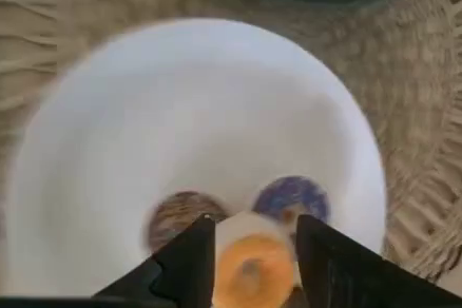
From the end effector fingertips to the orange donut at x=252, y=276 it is 5 cm.
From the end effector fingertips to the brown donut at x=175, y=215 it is 8 cm.
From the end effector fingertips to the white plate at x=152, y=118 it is 10 cm.
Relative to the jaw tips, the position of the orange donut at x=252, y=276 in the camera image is lower.
